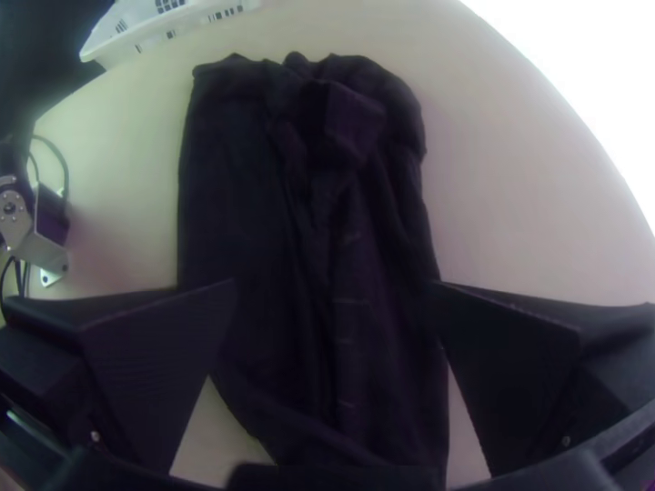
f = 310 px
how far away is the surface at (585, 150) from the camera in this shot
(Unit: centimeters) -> approximately 28.2 cm
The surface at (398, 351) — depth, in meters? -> approximately 0.214 m
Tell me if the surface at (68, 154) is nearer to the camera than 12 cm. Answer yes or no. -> no
